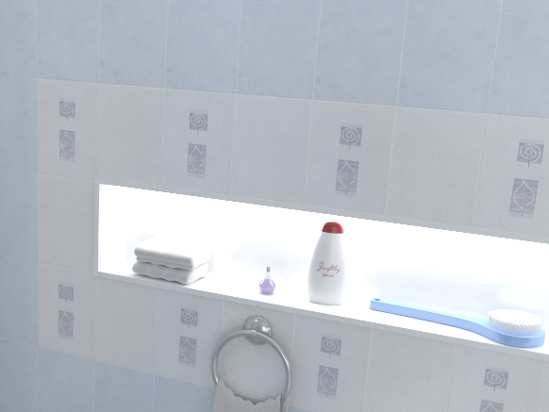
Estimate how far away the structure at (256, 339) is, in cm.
277.9
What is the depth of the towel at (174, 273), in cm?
297.0
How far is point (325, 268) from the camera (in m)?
2.696
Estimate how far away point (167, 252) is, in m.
2.923
